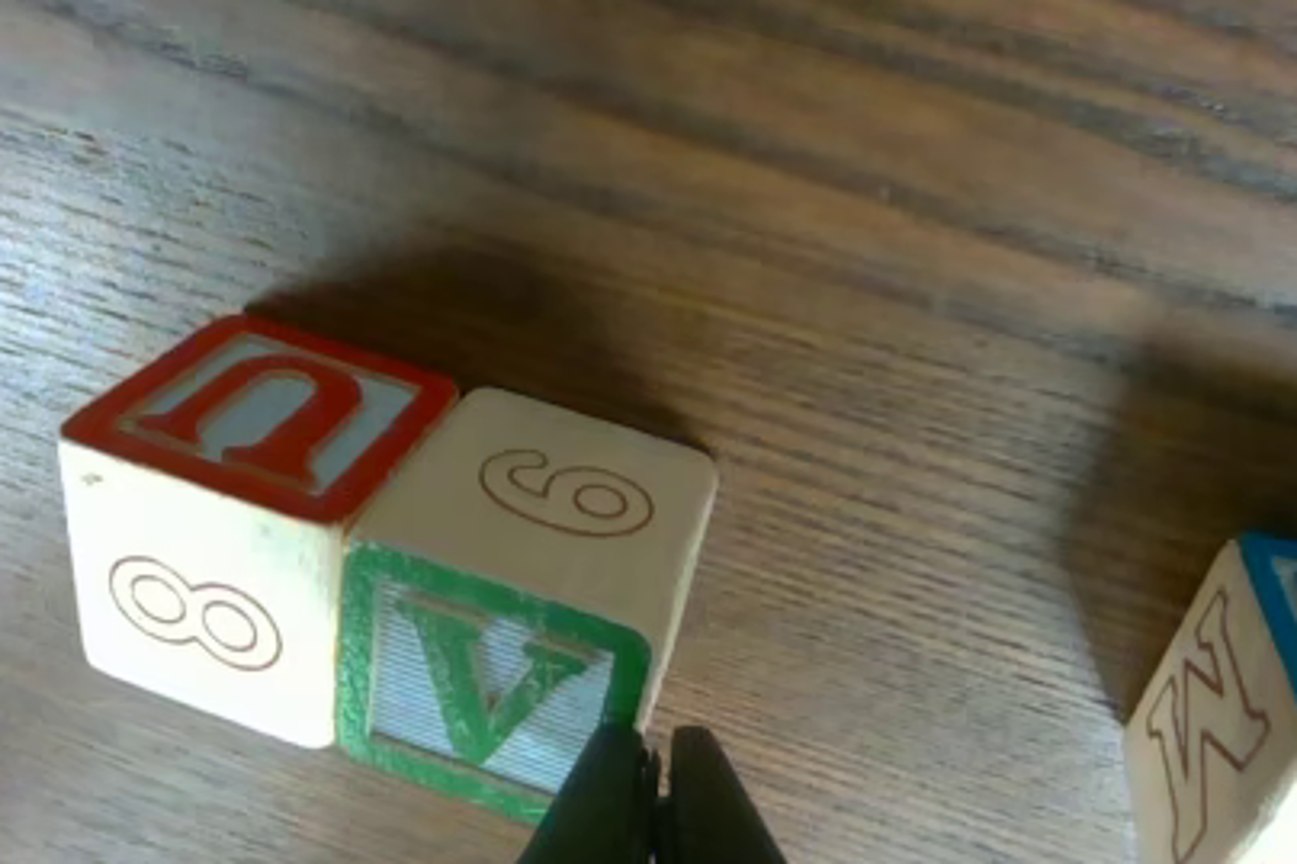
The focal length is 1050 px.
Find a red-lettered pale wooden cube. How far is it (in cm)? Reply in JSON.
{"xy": [226, 460], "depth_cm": 9.6}
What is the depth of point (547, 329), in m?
0.112
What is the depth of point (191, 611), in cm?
10.0
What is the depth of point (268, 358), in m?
0.112
